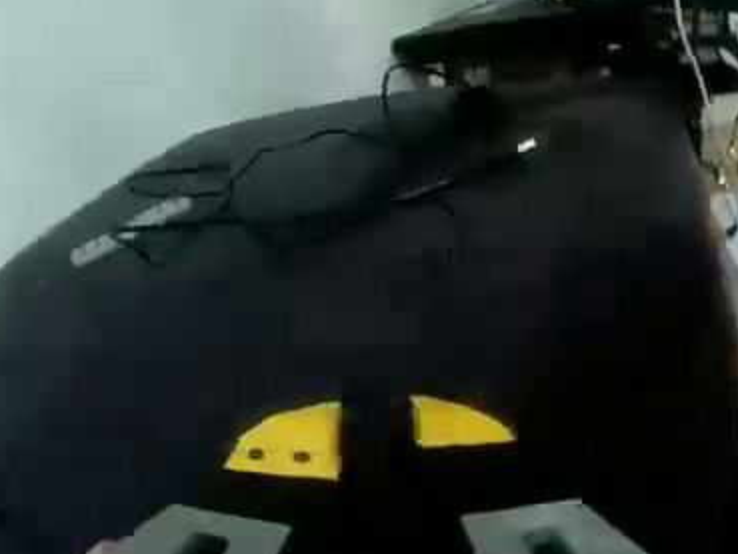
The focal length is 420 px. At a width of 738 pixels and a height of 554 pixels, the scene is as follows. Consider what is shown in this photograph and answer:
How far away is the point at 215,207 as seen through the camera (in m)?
0.319

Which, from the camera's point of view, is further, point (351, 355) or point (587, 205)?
point (587, 205)

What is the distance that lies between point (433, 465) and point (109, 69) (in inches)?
27.00

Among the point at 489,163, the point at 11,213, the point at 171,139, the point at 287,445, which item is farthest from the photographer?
the point at 171,139

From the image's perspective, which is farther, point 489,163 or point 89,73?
point 89,73

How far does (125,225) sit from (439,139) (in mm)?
293

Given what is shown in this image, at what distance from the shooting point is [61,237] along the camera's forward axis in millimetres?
416

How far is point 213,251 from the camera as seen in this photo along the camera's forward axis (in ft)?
0.828

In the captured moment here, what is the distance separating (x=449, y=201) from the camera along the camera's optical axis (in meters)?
0.219

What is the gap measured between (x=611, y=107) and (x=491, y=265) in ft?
0.664

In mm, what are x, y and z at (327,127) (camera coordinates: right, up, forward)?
(-44, 155, 420)

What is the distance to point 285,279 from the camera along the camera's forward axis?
0.203 metres

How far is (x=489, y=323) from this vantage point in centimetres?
14.2

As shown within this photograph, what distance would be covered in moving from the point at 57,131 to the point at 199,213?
36.7 cm

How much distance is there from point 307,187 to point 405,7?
1136mm

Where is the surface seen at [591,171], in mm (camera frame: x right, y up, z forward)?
(120, 54, 201)

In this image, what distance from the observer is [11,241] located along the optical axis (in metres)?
0.423

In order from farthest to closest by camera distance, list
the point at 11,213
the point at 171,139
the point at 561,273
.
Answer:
the point at 171,139
the point at 11,213
the point at 561,273

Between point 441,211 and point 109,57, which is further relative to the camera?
point 109,57

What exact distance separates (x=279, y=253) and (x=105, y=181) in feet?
1.583

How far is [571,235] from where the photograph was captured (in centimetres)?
16.4

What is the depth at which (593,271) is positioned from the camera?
0.471 feet

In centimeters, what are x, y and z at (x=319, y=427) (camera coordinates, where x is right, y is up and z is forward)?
(-1.2, -3.5, 9.5)
